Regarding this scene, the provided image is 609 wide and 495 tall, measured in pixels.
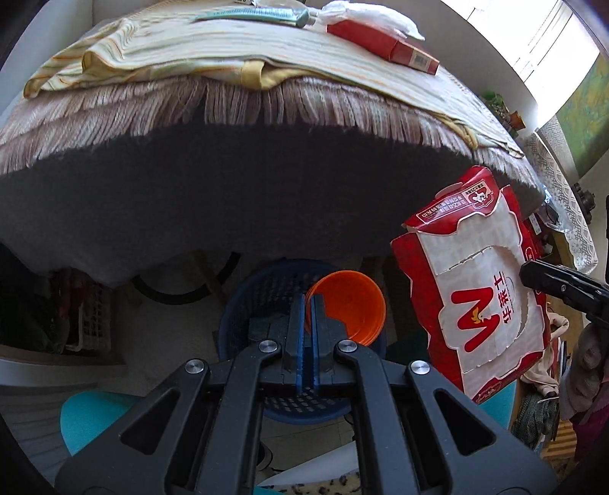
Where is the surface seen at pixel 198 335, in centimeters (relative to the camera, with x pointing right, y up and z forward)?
(-29.0, -24.9, 54.9)

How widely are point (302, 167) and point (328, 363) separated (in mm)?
99

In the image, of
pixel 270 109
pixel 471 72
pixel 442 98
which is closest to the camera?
pixel 270 109

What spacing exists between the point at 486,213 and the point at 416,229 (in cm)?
4.8

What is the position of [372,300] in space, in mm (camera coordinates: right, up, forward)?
(36, -32, 122)

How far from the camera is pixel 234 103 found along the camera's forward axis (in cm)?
8.9

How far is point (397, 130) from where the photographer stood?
11.7 cm

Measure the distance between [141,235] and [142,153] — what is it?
0.272ft

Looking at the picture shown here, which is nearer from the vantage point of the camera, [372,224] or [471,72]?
[372,224]

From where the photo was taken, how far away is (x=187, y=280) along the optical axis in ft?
1.84

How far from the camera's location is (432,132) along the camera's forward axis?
124mm

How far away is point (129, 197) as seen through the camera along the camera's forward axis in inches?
4.22

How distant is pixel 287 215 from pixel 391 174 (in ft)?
0.26

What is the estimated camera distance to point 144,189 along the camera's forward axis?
0.354 ft

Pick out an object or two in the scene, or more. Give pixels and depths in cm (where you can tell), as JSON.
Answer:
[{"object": "blue mesh basket", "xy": [259, 293]}, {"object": "orange cup", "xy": [348, 308], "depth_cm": 12.5}]

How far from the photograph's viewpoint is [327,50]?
0.375 feet

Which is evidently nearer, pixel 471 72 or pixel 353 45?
pixel 353 45

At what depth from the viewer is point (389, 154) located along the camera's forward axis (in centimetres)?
12.5
